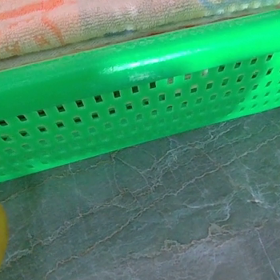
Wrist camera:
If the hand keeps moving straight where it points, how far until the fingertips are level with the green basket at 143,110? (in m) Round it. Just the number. 0.06
